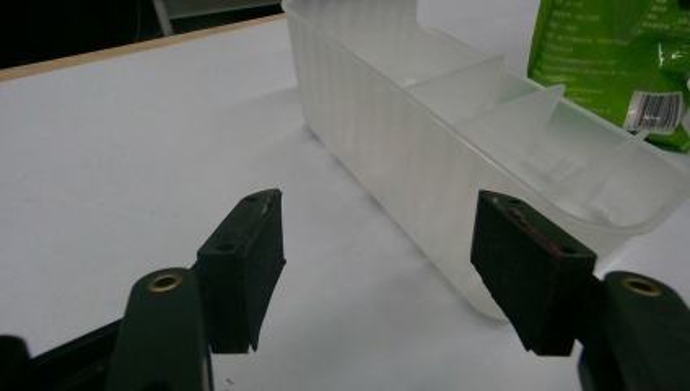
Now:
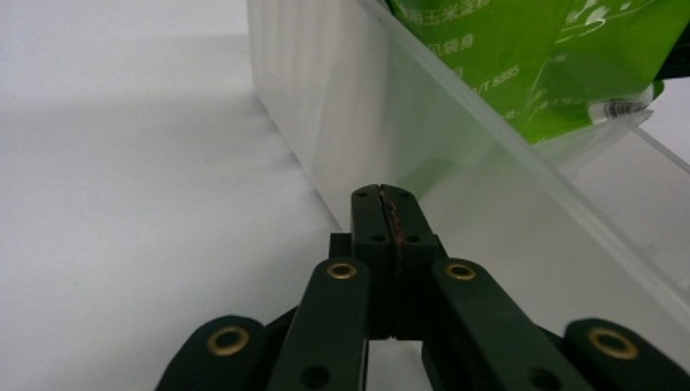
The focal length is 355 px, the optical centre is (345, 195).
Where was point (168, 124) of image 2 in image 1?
[258, 158]
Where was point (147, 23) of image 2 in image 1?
[221, 96]
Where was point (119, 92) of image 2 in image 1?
[221, 144]
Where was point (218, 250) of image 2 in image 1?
[312, 223]
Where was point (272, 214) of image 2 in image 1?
[338, 198]
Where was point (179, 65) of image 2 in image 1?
[251, 119]
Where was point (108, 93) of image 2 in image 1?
[215, 146]
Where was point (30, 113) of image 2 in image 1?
[176, 167]
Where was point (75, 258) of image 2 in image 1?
hidden
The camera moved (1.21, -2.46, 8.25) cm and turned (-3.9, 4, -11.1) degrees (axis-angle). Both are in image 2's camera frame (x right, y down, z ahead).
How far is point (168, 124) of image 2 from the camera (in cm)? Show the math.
In image 1: (258, 158)
Lens distortion: small
Without the rotation = (258, 158) rotated by (3.9, -4, 11.1) degrees = (242, 113)
Disparity in x = 242 - 168 = 74 px
Pixels from centre = 242 - 345 = -103 px
Depth = (focal length * move right - pixels from centre * move ahead) / disparity = (355 * 1.21 - (-103) * 8.25) / 74 = (429.55 - (-849.75)) / 74 = 1279.3 / 74 = 17.3 cm
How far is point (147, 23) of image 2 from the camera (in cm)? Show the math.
In image 1: (221, 96)
Lens distortion: small
Without the rotation = (221, 96) rotated by (3.9, -4, 11.1) degrees = (214, 41)
Disparity in x = 214 - 147 = 67 px
Pixels from centre = 214 - 345 = -131 px
Depth = (focal length * move right - pixels from centre * move ahead) / disparity = (355 * 1.21 - (-131) * 8.25) / 67 = (429.55 - (-1080.75)) / 67 = 1510.3 / 67 = 22.5 cm
